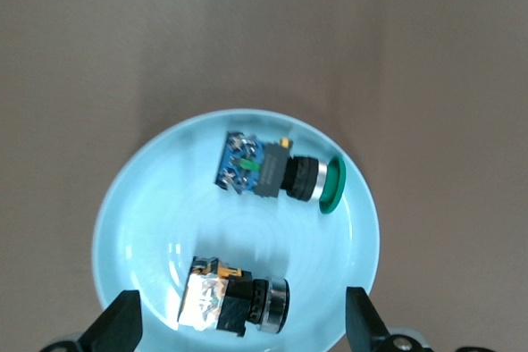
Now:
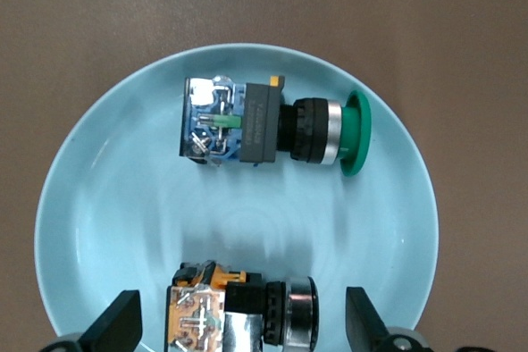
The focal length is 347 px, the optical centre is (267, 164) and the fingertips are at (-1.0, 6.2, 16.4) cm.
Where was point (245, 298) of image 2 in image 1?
[240, 287]
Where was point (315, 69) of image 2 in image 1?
[314, 136]
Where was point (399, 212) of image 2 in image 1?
[354, 242]
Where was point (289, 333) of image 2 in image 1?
[266, 316]
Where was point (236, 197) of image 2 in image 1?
[241, 215]
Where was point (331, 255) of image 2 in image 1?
[302, 265]
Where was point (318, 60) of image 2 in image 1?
[317, 132]
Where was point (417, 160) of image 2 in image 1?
[371, 209]
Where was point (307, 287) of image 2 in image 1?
[283, 286]
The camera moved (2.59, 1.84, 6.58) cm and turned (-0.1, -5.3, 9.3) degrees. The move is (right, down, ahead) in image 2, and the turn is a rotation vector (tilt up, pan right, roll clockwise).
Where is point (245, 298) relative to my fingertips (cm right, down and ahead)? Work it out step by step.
Match in image 1: (240, 287)
Lens distortion: small
Without the rotation = (240, 287) rotated by (0.1, 5.3, -9.3) degrees = (292, 286)
Parallax in x = 292 − 245 = 47 px
Pixels from centre = 292 − 267 = 25 px
Depth = (focal length × move right − pixels from centre × move ahead) / parallax = (347 × 2.59 − 25 × 6.58) / 47 = (898.73 − 164.5) / 47 = 734.23 / 47 = 15.6 cm
Right of the camera = (x − centre x) × depth / focal length = (245 − 267) × 15.6 / 347 = -1.0 cm
Down from the camera = (y − centre y) × depth / focal length = (298 − 164) × 15.6 / 347 = 6.0 cm
Offset = (right, down, depth) − fingertips = (-1.0, 6.0, 15.6) − (-1.0, 6.2, 16.4) = (0.0, -0.2, -0.8) cm
Is that point where the fingertips would close? yes
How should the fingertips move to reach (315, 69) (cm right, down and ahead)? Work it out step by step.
Match in image 1: (314, 136)
Lens distortion: small
Without the rotation = (314, 136) rotated by (0.1, 5.3, -9.3) degrees = (342, 125)
Parallax in y = 125 − 69 = 56 px
Pixels from centre = 125 − 164 = -39 px
Depth = (focal length × move down − pixels from centre × move ahead) / parallax = (347 × 1.84 − (-39) × 6.58) / 56 = (638.48 − (-256.62)) / 56 = 895.1 / 56 = 16.0 cm
Right of the camera = (x − centre x) × depth / focal length = (315 − 267) × 16.0 / 347 = 2.2 cm
Down from the camera = (y − centre y) × depth / focal length = (69 − 164) × 16.0 / 347 = -4.4 cm
Offset = (right, down, depth) − fingertips = (2.2, -4.4, 16.0) − (-1.0, 6.2, 16.4) = (3.2, -10.6, -0.4) cm
Is that point where the fingertips would close? no
